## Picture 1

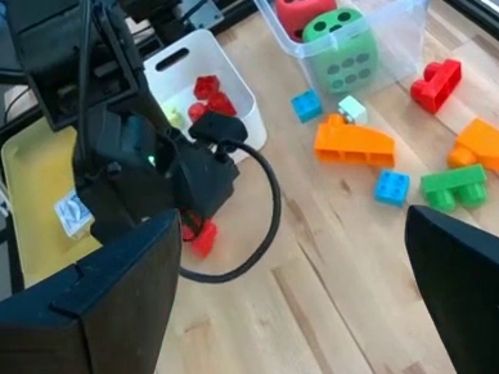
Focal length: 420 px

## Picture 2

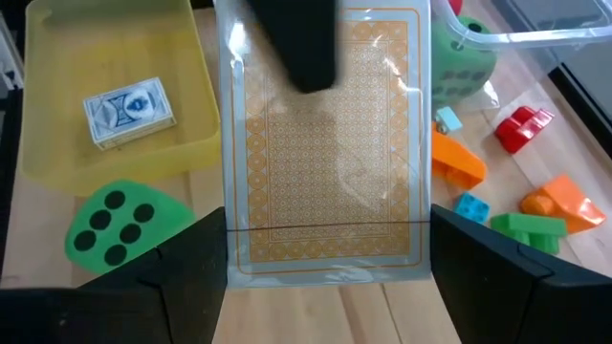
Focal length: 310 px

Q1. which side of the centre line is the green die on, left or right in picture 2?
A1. left

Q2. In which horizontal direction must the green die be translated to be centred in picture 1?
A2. left

